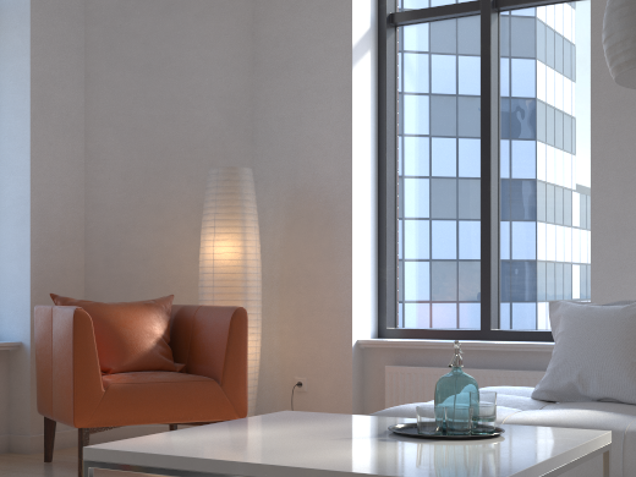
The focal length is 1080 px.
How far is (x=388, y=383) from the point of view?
19.7 feet

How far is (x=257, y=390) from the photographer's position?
6.35 m

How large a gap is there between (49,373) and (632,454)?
2768 millimetres

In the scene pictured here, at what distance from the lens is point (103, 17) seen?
6215mm

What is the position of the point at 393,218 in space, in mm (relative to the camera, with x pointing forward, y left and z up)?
(6480, -440, 117)

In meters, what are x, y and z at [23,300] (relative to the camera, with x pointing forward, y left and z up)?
(5.71, 1.58, -0.33)

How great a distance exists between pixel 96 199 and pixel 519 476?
4.14 metres

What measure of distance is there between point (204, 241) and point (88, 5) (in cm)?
154

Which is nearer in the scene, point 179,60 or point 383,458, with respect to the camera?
point 383,458

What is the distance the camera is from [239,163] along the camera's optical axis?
6.41 m

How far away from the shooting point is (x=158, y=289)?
623cm

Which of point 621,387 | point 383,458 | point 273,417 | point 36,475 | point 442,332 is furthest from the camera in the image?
point 442,332

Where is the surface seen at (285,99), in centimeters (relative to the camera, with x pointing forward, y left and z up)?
(635, 19, 80)

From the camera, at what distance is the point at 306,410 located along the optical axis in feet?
20.3

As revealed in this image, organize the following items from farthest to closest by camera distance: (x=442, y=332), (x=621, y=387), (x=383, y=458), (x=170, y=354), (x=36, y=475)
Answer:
(x=442, y=332)
(x=170, y=354)
(x=36, y=475)
(x=621, y=387)
(x=383, y=458)

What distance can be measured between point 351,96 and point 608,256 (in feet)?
5.48

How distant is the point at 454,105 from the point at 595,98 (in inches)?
40.1

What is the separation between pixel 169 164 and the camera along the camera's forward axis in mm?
6281

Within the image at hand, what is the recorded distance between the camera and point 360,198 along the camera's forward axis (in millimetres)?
6211

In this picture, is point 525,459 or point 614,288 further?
point 614,288

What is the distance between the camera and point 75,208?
605cm

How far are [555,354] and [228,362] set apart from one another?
154 cm

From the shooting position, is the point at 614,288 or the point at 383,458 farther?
the point at 614,288
